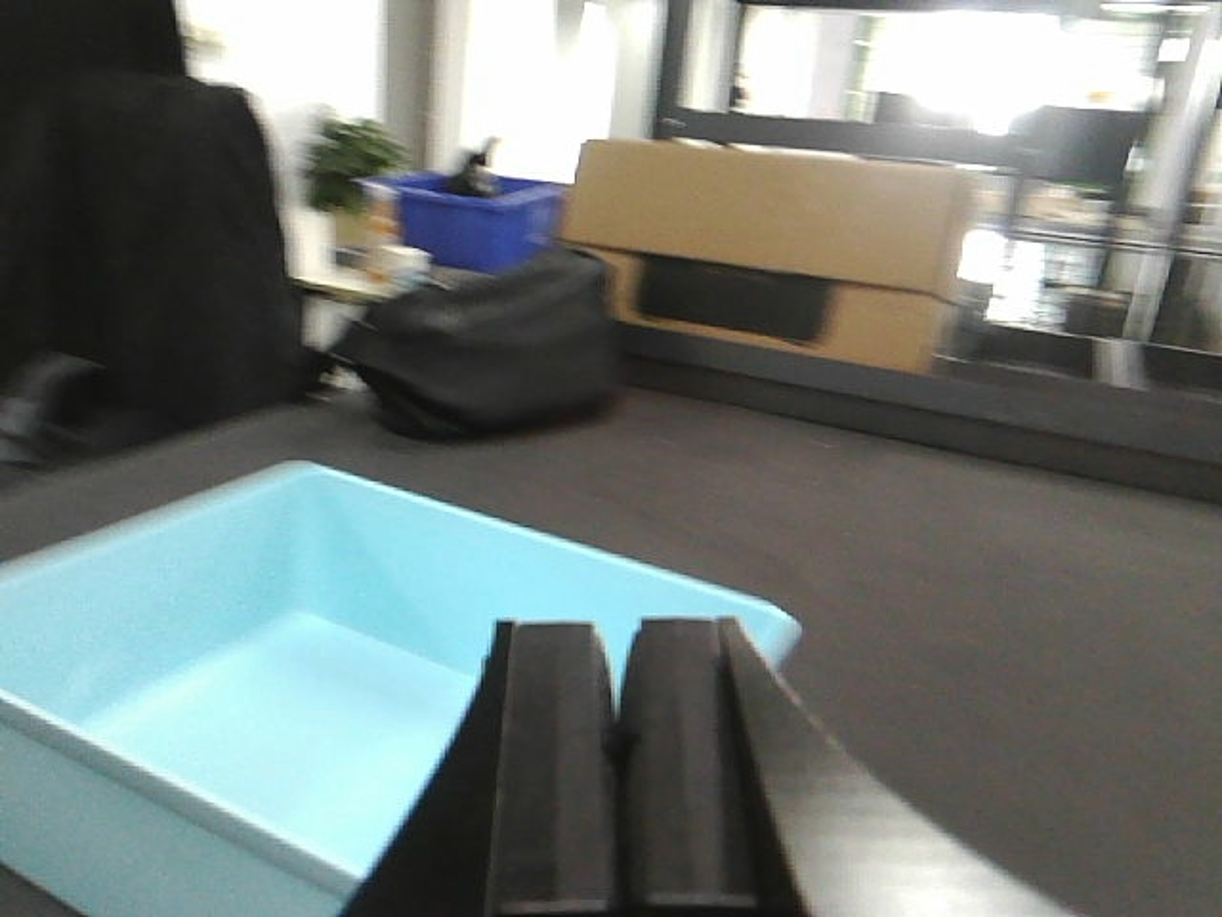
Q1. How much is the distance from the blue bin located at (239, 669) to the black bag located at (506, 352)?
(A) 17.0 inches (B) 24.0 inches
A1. A

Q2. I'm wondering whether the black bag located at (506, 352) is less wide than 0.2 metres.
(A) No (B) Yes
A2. B

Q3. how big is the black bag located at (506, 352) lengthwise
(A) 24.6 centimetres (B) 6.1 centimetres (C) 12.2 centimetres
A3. A

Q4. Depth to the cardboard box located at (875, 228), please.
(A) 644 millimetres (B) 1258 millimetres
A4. B

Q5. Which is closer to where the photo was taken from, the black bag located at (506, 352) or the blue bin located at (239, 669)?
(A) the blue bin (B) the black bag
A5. A

